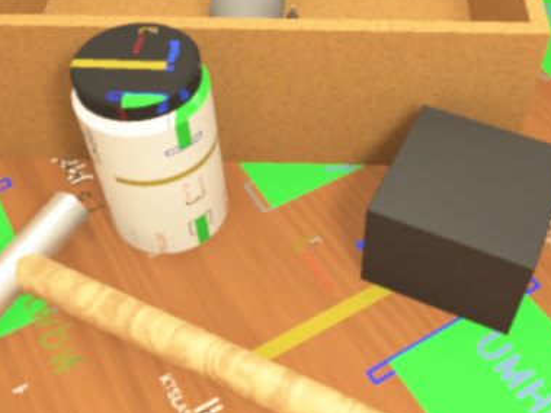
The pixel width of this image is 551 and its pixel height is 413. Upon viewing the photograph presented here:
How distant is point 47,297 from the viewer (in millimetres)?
447

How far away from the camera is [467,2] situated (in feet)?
2.115

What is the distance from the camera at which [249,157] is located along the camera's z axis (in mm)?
531

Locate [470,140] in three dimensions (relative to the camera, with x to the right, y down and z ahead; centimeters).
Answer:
(12.0, -4.1, 44.0)

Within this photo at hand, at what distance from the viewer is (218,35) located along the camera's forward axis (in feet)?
1.468

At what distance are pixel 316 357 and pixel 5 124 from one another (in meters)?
0.275

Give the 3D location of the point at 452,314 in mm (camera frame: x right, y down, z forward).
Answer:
(110, 67, 446)

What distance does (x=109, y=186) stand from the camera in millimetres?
442

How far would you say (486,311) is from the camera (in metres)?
0.427

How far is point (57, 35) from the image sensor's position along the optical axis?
456 millimetres

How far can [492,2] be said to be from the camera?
0.544 meters
